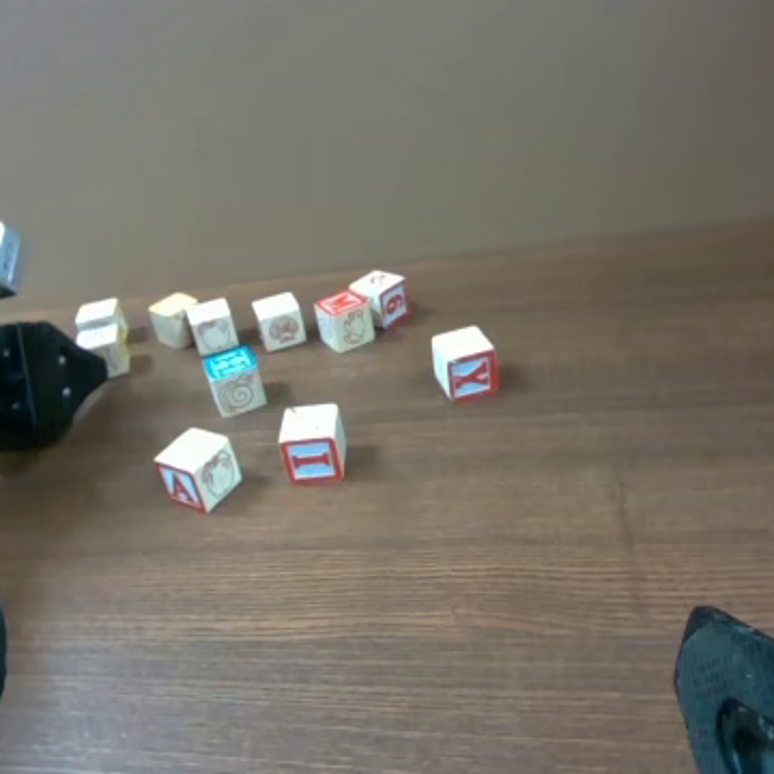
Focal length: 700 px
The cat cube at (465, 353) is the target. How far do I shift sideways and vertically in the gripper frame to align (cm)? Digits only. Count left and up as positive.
[-6.9, -7.9]
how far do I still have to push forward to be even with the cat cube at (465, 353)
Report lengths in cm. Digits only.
30.0
